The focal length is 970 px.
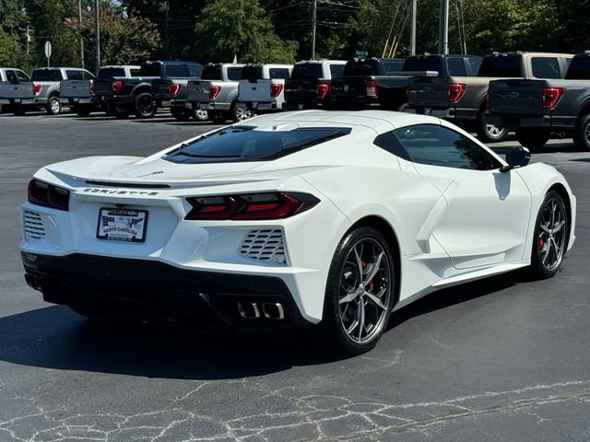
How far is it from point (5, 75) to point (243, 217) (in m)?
38.5

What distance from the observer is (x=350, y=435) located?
445cm

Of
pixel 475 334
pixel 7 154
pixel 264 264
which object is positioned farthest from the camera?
pixel 7 154

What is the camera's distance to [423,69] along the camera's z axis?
24812mm

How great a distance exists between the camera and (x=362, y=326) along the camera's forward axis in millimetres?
5754

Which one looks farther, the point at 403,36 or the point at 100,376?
the point at 403,36

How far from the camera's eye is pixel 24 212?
5.98 meters

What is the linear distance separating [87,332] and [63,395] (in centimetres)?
128

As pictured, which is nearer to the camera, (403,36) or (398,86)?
(398,86)

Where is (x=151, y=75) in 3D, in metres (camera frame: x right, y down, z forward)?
(-5.23, -5.29, 35.53)

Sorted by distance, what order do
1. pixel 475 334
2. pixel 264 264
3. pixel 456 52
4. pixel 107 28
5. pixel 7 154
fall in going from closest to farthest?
pixel 264 264
pixel 475 334
pixel 7 154
pixel 456 52
pixel 107 28

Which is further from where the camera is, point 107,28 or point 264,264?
point 107,28

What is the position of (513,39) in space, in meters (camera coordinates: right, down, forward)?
(9.61, -8.02, 42.94)

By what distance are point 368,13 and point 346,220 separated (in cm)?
5421

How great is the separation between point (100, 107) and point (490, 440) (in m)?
35.1

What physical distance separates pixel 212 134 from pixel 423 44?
48.6 m

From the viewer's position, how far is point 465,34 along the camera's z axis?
4688cm

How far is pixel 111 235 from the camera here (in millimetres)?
5426

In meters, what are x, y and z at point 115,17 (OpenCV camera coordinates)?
(-11.88, -13.47, 64.56)

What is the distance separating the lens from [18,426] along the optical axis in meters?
4.58

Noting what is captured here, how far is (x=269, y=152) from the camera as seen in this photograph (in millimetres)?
6051

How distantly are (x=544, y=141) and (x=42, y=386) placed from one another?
58.6 feet

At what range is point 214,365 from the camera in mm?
5582
